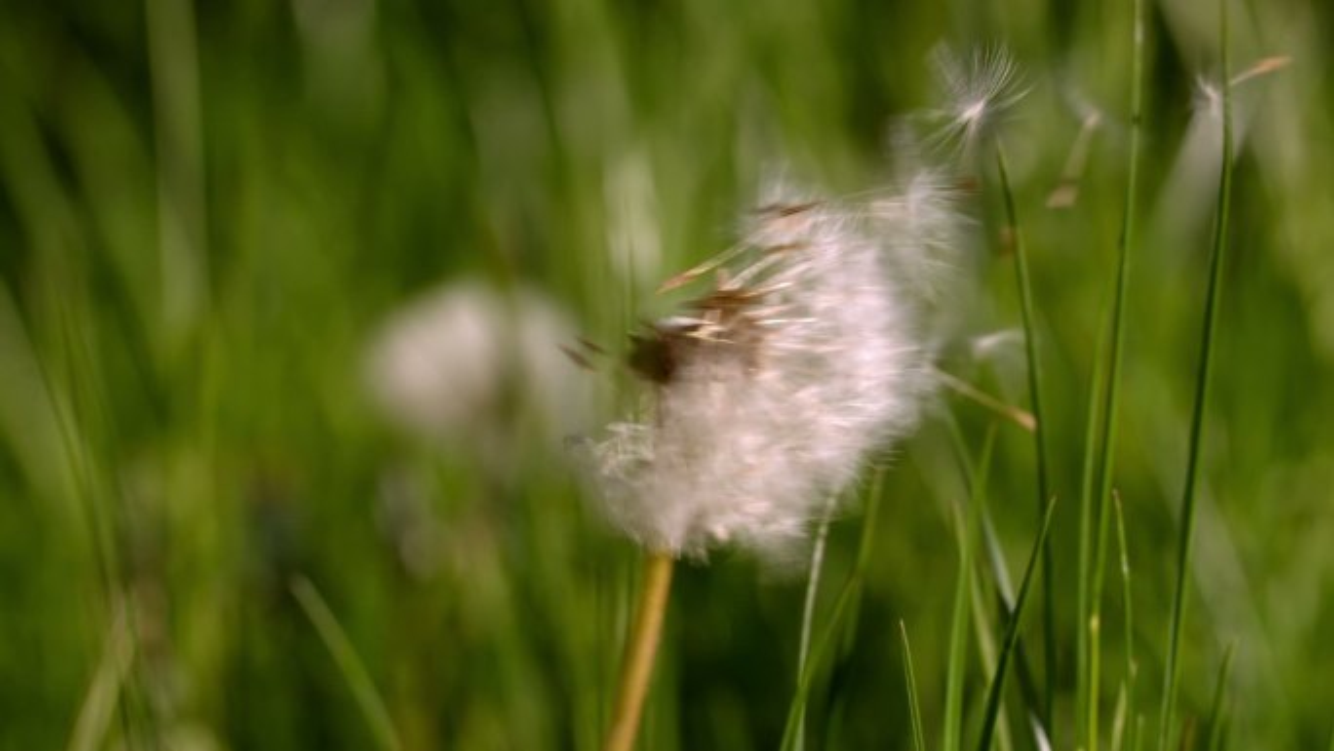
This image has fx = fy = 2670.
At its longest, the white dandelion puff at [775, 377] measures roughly 4.2 centimeters.
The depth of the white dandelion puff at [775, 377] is 23.8 centimeters.
